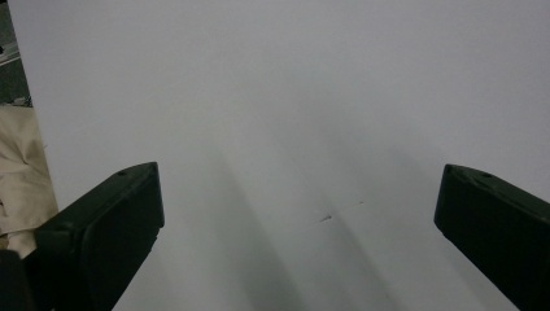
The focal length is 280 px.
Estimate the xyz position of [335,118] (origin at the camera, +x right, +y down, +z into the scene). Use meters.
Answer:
(0.035, -0.022, 0.161)

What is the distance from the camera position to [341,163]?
0.150 m

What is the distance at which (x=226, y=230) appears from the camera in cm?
14.0

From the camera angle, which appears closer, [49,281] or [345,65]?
[49,281]

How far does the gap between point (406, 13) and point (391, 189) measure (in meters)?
0.129

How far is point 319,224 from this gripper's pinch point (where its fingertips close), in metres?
0.038

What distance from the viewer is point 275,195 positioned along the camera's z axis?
5.71 inches

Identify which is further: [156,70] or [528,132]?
[156,70]

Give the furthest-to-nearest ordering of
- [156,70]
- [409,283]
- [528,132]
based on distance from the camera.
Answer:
[156,70]
[528,132]
[409,283]

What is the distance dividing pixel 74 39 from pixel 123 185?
19.3 cm

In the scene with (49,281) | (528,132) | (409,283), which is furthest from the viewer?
(528,132)

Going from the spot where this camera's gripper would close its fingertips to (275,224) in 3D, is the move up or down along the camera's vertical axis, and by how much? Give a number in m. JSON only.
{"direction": "down", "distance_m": 0.026}

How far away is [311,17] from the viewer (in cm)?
19.5

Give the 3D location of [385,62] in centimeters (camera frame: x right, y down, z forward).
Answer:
(7.0, -5.8, 17.5)

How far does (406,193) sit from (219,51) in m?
0.145

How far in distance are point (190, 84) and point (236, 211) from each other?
8.9 centimetres

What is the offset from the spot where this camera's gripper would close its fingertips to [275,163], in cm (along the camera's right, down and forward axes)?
(-0.8, -0.4, 4.0)

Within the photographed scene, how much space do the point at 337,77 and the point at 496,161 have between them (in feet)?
0.314

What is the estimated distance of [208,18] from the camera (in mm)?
203

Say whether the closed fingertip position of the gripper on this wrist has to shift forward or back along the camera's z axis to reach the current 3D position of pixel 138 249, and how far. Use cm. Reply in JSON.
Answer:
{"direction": "back", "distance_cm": 3.7}

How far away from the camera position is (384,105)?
16.3cm

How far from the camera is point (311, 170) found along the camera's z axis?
0.149 metres

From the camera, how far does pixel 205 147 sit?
15.9cm

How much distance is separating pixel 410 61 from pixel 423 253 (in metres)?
0.114

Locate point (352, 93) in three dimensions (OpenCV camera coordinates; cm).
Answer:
(4.7, -3.7, 16.7)

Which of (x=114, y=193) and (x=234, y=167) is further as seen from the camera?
(x=234, y=167)

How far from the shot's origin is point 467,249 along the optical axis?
0.262 feet
